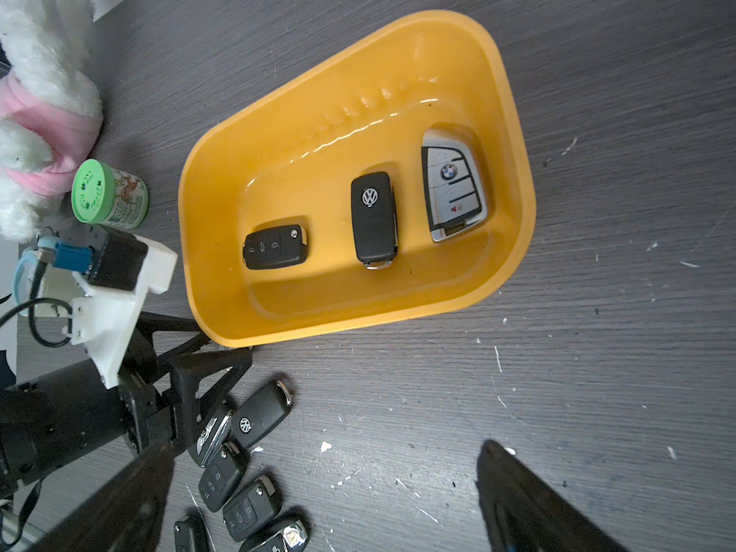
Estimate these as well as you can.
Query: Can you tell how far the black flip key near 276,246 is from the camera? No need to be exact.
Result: 26 cm
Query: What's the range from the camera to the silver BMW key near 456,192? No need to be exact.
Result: 22 cm
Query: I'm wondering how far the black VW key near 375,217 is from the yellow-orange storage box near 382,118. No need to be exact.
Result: 8 cm
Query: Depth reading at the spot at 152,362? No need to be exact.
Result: 21 cm
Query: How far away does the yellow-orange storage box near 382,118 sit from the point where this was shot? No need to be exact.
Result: 25 cm
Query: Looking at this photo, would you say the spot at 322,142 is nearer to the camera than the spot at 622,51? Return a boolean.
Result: false
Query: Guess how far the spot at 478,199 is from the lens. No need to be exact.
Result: 21 cm
